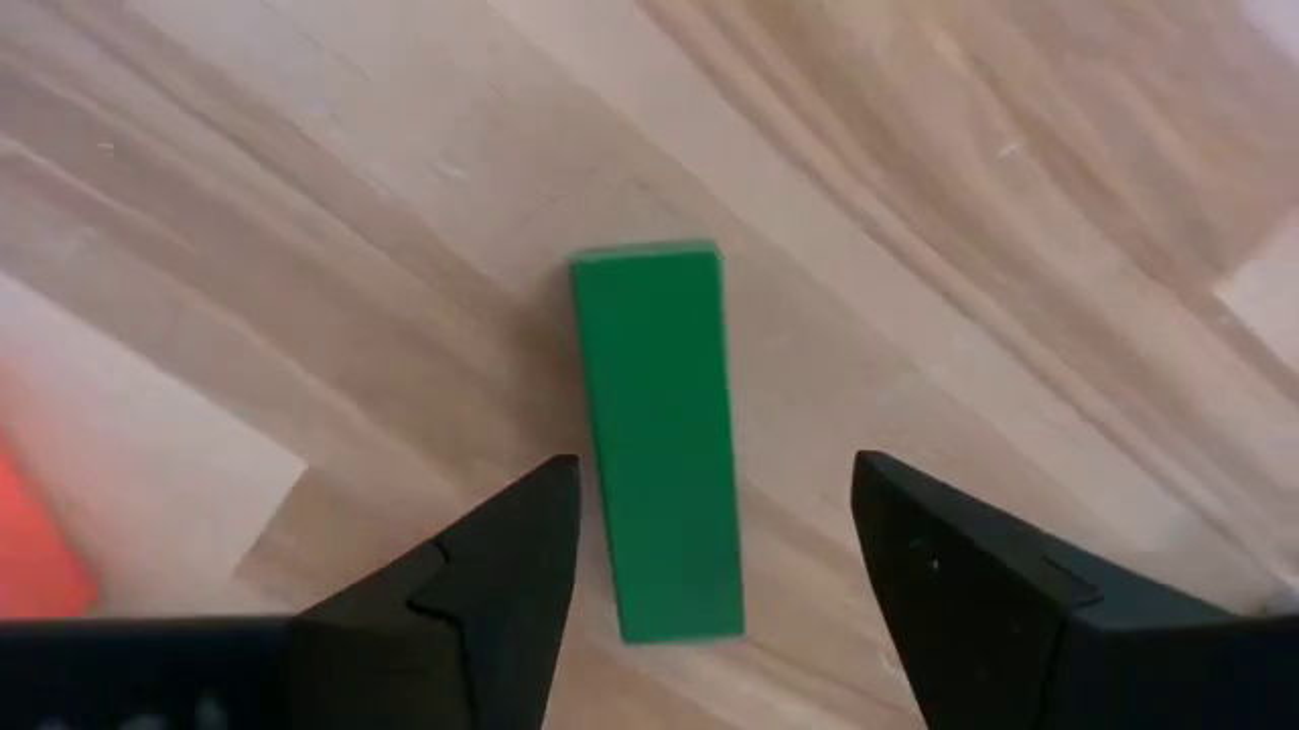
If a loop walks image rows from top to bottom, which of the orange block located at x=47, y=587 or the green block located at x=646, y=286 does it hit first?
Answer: The green block.
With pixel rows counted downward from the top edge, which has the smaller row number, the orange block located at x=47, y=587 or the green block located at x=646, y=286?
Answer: The green block.
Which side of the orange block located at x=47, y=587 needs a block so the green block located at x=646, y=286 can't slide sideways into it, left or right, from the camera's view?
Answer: Right.
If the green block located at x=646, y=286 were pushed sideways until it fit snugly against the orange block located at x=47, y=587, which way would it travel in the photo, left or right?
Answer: Left.
